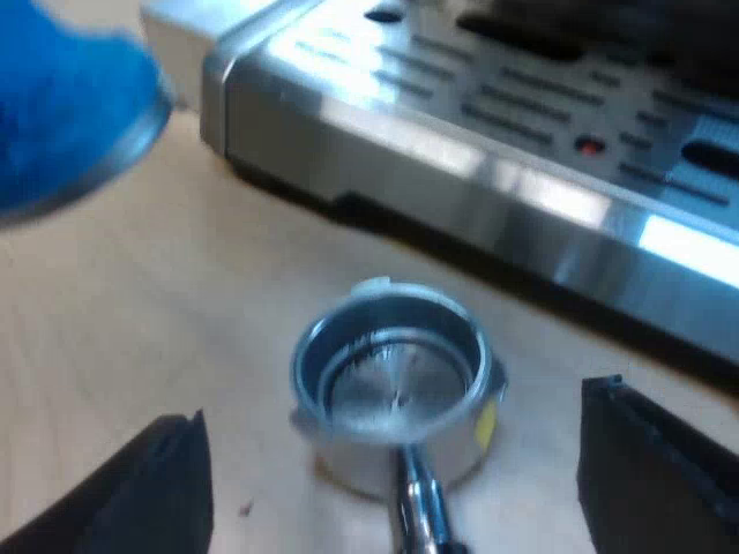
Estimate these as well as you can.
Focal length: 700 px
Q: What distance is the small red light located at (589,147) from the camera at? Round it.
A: 25 centimetres
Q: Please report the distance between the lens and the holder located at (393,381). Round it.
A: 23 centimetres
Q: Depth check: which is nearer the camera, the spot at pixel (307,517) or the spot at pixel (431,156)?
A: the spot at pixel (307,517)
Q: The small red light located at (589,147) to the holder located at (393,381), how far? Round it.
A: 11 centimetres
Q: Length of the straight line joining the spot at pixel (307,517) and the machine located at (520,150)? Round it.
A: 14 centimetres
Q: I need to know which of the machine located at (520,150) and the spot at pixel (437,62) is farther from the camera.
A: the spot at pixel (437,62)
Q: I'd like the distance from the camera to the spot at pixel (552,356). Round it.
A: 26 centimetres
